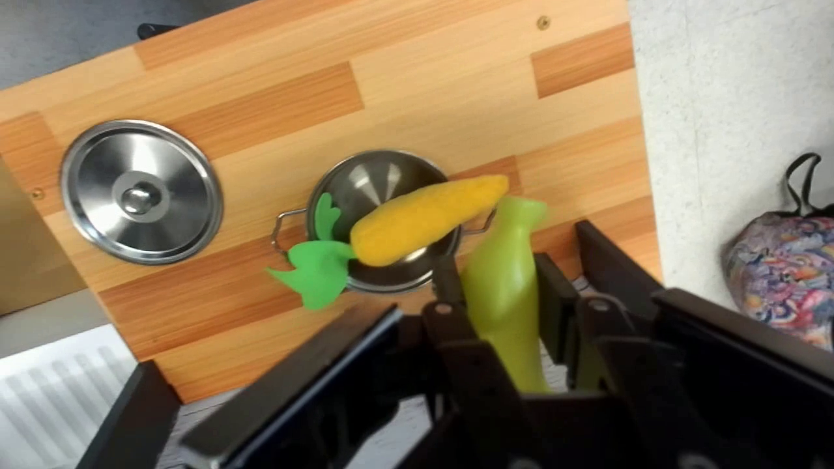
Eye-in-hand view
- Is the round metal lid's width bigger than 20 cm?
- No.
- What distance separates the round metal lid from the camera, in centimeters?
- 30.8 cm.
